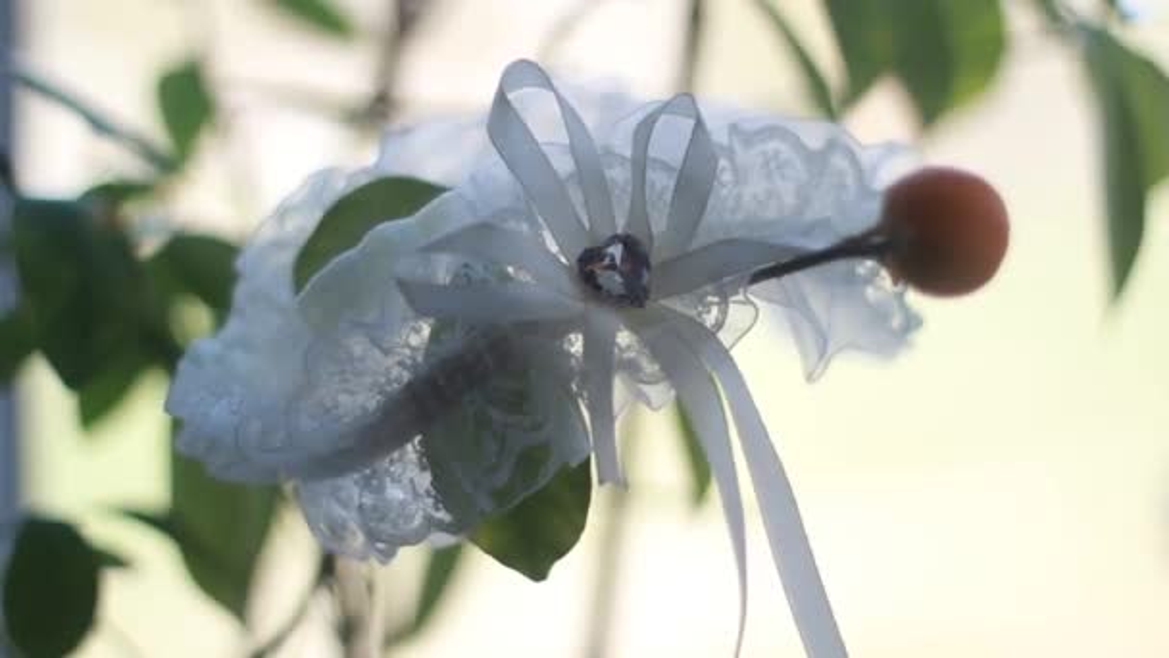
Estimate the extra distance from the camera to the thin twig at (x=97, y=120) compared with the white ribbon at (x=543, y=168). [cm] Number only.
12.3

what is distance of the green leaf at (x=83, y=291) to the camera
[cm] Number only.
46.5

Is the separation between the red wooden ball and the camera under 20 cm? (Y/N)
N.

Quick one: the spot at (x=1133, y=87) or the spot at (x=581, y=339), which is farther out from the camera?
spot at (x=1133, y=87)

